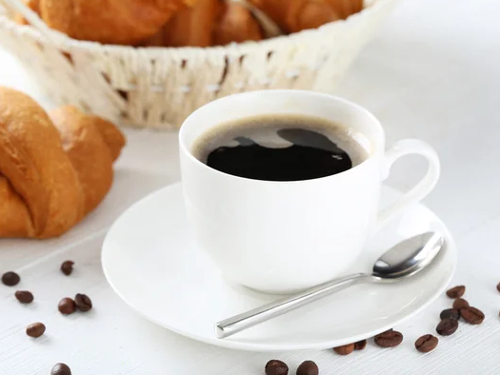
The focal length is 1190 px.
Could you tell me how far apart the white saucer @ (208, 298) and the spoon handle @ (284, 305) really are? Reply in plain English. -> Somewhere around 3.5 centimeters.
Tell me how far it is between the black coffee in cup @ (282, 148) and the metal teaspoon @ (381, 274). Reply in plain English. -> Looks like 6.9 centimeters.
Compute the depth of the point at (83, 207) in camera coordinates. Reply in plain English. -> Looks like 57.9 centimeters.
